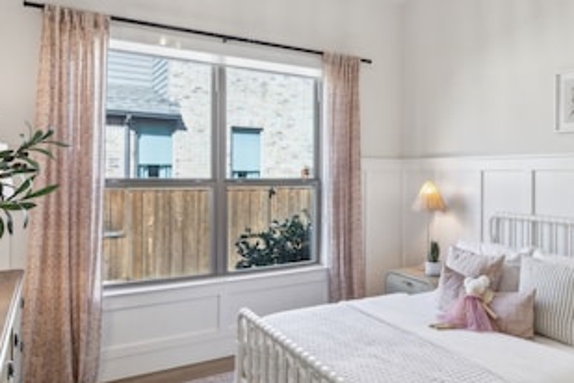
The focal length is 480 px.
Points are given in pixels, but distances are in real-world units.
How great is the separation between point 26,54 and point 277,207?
2.11 metres

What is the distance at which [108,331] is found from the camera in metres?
3.48

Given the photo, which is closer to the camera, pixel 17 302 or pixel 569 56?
pixel 17 302

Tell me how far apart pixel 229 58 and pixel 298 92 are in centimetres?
74

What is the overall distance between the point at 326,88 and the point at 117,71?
1.61 m

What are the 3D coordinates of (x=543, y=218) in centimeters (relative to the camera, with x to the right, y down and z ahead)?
(177, 18, 309)

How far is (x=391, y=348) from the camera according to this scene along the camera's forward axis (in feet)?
7.04

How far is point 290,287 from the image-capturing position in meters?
4.09

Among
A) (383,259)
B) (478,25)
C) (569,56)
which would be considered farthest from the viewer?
(383,259)

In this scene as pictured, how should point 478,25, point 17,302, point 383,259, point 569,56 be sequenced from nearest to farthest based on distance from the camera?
1. point 17,302
2. point 569,56
3. point 478,25
4. point 383,259

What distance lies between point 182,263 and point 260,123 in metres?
1.30

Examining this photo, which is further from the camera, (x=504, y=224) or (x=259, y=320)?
(x=504, y=224)

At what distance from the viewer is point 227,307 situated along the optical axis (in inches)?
152

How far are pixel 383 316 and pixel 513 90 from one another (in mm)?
2011

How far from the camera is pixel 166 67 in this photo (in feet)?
12.4

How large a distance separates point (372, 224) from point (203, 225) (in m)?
1.53

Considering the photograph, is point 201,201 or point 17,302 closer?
point 17,302

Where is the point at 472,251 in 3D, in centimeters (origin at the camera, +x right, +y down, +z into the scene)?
(123, 39, 302)

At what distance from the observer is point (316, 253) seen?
14.2 feet

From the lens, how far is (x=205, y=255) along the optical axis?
395 cm

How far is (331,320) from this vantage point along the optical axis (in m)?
2.55

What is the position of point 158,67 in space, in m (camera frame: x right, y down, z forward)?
(-0.94, -0.95, 3.75)

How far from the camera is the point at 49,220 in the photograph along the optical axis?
3.19 meters
